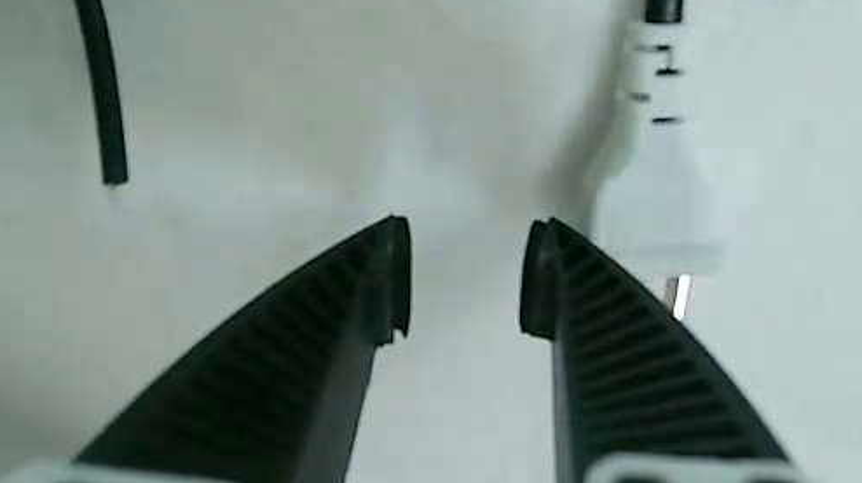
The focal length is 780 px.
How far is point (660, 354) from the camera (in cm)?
9.8
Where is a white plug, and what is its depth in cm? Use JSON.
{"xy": [649, 218], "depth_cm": 12.8}
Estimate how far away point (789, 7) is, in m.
0.11
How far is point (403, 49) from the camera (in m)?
0.12
